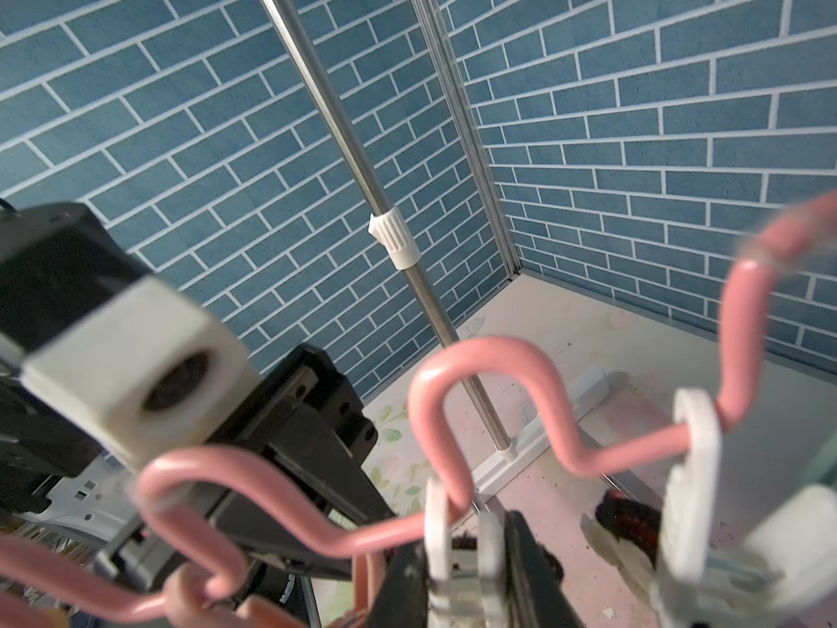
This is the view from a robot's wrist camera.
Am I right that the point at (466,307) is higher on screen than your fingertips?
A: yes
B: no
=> A: yes
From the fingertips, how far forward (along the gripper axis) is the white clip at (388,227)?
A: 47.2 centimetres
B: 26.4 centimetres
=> B: 26.4 centimetres
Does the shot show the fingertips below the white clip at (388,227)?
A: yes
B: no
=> A: yes
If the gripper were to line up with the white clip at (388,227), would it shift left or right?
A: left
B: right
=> A: left
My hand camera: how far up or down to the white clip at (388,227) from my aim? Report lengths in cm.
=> Up: 1.8 centimetres.
